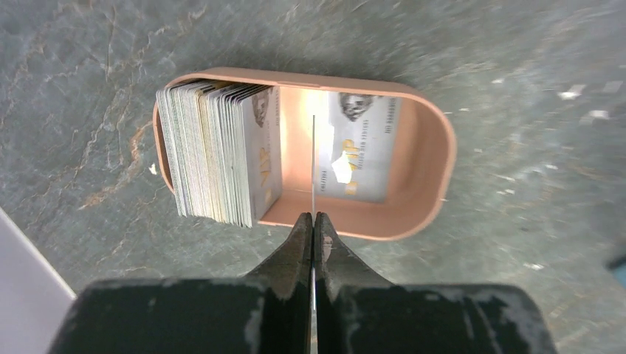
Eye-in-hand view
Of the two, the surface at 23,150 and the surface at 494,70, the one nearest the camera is the surface at 494,70.
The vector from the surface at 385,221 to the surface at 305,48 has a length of 0.13 meters.
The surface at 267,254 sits 0.30 meters from the camera.
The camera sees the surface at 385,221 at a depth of 0.23 meters.
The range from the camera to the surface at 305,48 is 0.21 meters.
